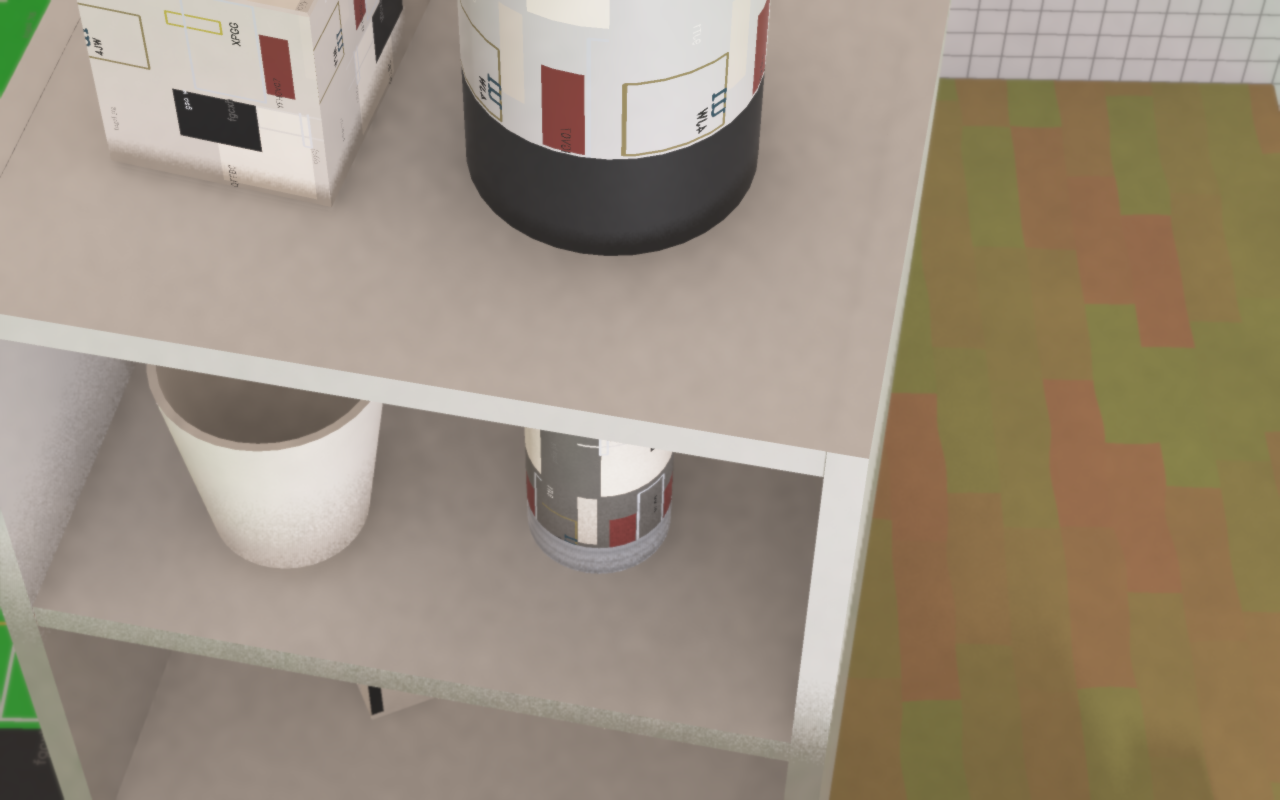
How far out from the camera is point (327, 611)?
0.818 m

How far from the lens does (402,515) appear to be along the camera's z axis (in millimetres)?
843

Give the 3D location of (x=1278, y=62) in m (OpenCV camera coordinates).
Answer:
(0.427, -0.226, 1.647)

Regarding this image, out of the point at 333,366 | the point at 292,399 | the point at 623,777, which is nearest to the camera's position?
the point at 333,366

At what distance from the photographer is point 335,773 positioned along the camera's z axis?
0.955 m

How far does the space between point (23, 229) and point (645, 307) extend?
0.183 metres

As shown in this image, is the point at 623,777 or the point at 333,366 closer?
the point at 333,366

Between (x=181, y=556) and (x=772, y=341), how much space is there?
24.6 centimetres

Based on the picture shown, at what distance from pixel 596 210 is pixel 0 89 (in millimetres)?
2216

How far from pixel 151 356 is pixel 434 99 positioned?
12.3 centimetres

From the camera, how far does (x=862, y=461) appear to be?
0.669 metres

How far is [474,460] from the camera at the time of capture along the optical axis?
2.817 ft

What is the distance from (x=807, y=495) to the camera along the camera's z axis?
85.1cm

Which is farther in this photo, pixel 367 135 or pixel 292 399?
pixel 292 399

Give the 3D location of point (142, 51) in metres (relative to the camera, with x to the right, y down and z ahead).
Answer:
(-0.140, -0.098, 0.693)

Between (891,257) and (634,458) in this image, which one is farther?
(634,458)

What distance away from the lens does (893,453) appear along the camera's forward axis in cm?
146.0

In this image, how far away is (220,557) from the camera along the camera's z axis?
83.1 centimetres

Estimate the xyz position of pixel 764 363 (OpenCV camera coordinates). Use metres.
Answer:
(0.035, -0.010, 0.689)

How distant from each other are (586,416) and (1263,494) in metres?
0.857

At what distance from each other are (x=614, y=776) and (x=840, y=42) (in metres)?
0.325

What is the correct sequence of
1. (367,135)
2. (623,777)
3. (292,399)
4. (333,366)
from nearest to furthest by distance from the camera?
1. (333,366)
2. (367,135)
3. (292,399)
4. (623,777)

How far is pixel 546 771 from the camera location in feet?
3.139
